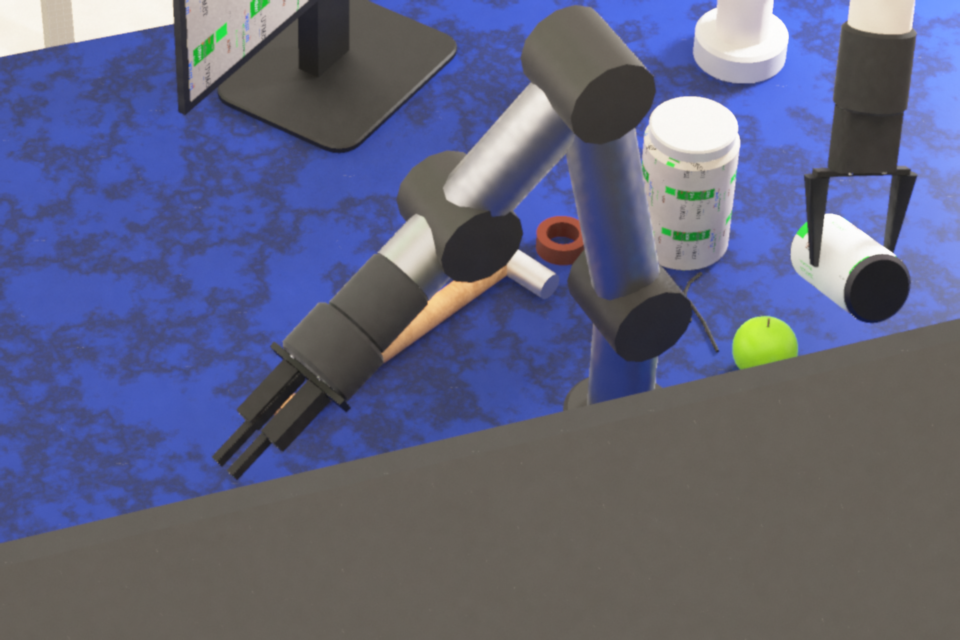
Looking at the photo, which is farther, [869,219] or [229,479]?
[869,219]

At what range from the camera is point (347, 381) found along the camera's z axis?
243.0 cm

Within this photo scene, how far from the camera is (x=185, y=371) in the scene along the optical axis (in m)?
2.709

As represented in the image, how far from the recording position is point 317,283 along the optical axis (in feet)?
9.187

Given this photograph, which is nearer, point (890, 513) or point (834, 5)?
point (890, 513)

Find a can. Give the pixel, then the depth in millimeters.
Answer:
(853, 271), 2618 millimeters

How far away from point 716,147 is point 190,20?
0.500 meters

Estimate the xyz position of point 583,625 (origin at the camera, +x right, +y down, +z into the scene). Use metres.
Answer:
(0.075, 0.221, 2.135)

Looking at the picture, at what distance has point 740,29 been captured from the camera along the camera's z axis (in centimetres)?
301.0

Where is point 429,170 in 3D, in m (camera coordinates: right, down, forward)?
(-0.042, -0.125, 2.468)

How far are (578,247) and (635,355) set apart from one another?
304 mm

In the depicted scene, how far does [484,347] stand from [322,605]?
29.63 inches

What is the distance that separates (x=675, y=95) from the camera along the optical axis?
3.021 meters

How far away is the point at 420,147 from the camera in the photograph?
2949 millimetres

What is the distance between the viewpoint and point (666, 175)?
9.016 feet

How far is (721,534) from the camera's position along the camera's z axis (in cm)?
211.8

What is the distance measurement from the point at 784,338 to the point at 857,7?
313mm

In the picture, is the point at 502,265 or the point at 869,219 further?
the point at 869,219
